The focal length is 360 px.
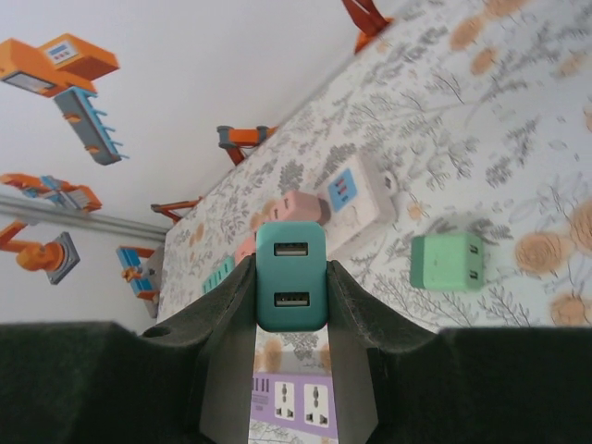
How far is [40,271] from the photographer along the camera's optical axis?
31.45 inches

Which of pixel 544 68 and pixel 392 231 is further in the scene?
pixel 392 231

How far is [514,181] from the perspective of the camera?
0.256m

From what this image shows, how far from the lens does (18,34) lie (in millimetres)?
434

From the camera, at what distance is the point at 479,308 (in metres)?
0.257

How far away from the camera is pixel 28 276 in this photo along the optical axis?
78.3cm

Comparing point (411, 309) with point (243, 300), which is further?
point (411, 309)

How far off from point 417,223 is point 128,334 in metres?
0.306

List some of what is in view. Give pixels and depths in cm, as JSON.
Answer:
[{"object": "teal plug", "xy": [291, 287], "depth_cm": 12.7}]

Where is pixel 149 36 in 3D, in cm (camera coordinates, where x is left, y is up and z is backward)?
(18.2, 22.5, -44.1)

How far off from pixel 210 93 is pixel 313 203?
287mm

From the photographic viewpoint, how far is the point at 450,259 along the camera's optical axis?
10.04 inches

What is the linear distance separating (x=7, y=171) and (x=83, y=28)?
1.431 feet

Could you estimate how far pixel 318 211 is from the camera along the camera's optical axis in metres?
0.353

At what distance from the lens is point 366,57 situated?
1.377ft

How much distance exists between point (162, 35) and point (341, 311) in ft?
1.523

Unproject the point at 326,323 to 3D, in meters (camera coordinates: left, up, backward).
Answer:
(-0.006, -0.023, -0.082)

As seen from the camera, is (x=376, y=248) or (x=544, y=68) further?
(x=376, y=248)
